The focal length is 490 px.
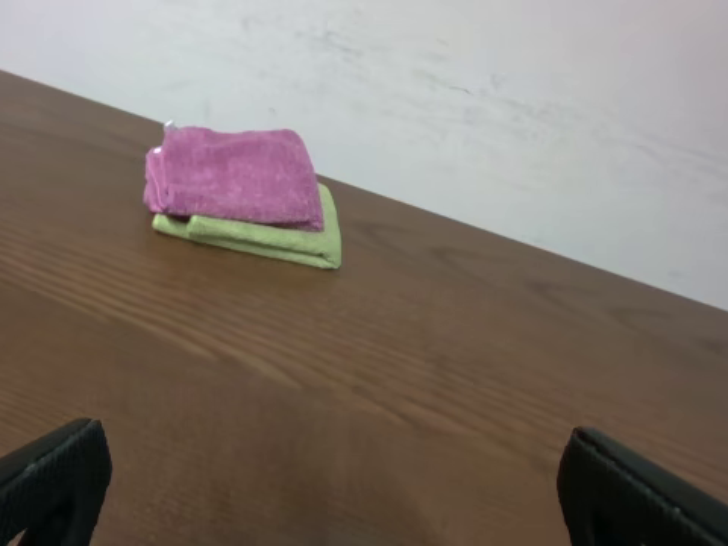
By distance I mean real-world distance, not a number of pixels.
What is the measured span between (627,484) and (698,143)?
0.629m

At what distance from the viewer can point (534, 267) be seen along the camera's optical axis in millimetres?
583

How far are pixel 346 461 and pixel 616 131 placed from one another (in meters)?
0.501

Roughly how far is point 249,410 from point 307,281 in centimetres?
15.3

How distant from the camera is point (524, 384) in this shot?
0.401 metres

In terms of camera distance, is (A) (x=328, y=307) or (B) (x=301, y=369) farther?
(A) (x=328, y=307)

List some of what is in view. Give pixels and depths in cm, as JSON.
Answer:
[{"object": "folded green cloth", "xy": [282, 241], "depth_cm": 43.2}, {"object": "folded purple cloth", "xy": [235, 160], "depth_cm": 44.9}, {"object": "white wall", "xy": [571, 105], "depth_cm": 57.8}]

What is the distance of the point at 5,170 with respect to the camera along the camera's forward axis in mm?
429

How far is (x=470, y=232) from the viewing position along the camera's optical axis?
2.012ft

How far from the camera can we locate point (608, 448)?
3.34 inches

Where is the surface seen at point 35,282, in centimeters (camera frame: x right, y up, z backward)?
(-23.1, -0.7, -32.9)

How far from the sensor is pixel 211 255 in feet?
1.368

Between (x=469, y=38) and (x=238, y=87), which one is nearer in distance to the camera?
(x=469, y=38)

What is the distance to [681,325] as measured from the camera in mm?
573

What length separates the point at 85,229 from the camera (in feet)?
1.293

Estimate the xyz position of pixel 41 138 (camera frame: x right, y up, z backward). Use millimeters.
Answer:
(-342, 142, -496)

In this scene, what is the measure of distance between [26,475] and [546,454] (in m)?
0.341

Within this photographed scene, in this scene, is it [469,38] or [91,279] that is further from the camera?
[469,38]
